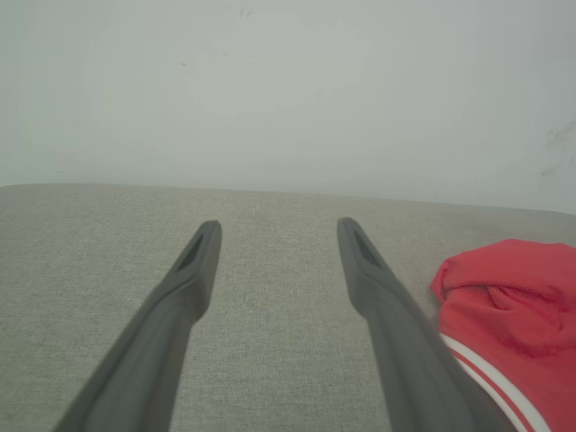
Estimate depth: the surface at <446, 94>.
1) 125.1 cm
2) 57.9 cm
2
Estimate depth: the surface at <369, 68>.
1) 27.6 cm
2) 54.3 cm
2
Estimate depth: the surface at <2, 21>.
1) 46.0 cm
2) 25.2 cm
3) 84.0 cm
1
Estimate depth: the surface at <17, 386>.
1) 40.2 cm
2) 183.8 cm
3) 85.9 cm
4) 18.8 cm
4
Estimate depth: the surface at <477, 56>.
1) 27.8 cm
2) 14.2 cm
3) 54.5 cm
3
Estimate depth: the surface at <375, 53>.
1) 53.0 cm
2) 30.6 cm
1
